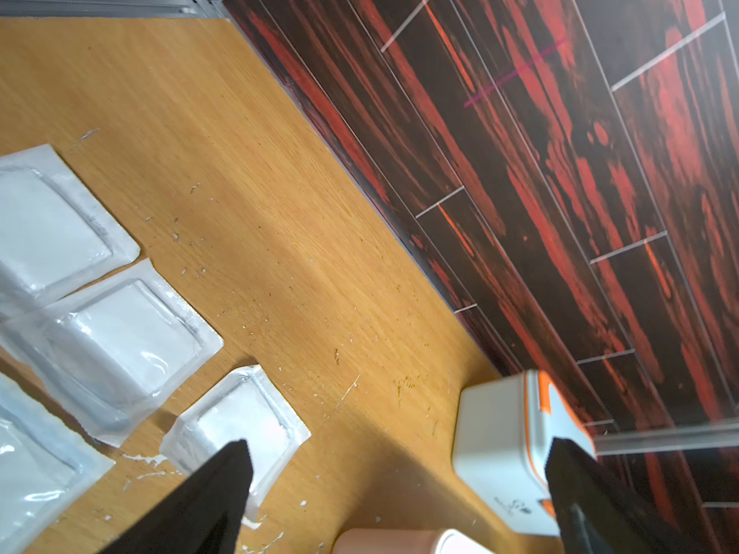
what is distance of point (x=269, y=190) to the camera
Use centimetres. About 41.5 centimetres.
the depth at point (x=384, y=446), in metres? Estimated at 0.393 metres.
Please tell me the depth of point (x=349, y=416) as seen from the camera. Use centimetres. The depth is 37.3 centimetres.
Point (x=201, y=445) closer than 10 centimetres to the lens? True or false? false
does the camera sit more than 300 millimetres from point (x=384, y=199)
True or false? true
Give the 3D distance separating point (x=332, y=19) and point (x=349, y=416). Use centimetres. Close to 51.5 centimetres.
